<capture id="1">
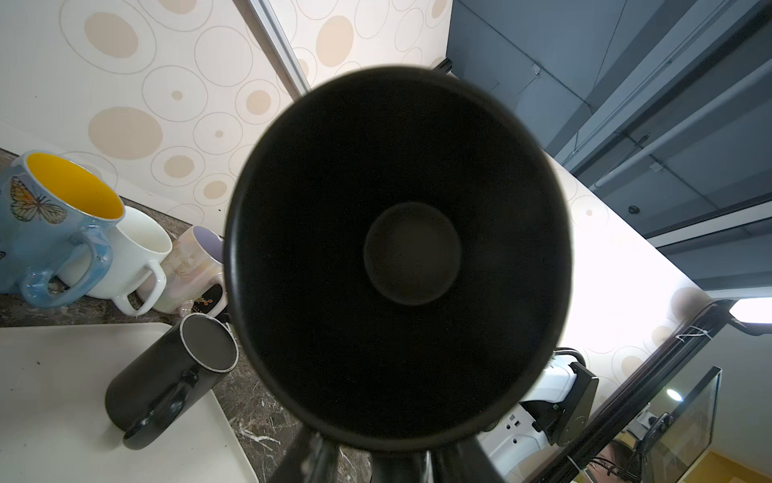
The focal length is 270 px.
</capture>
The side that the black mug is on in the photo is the left.
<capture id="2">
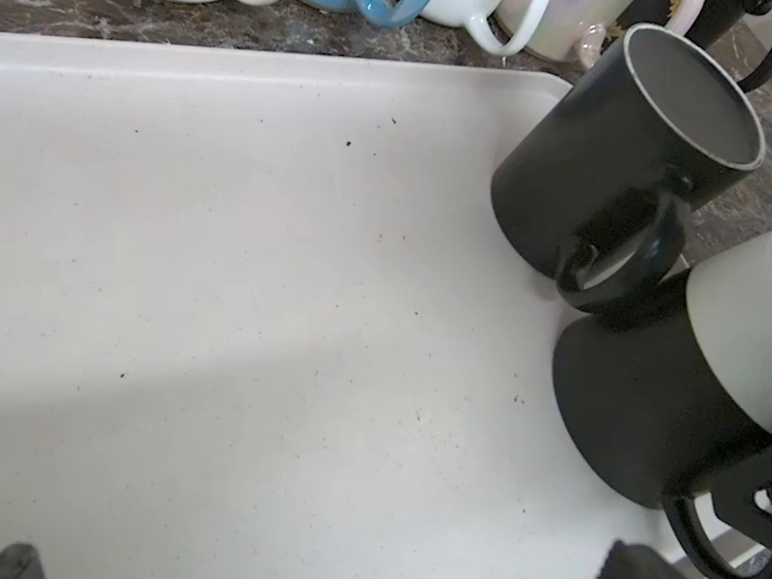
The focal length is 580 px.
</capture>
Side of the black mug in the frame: right.
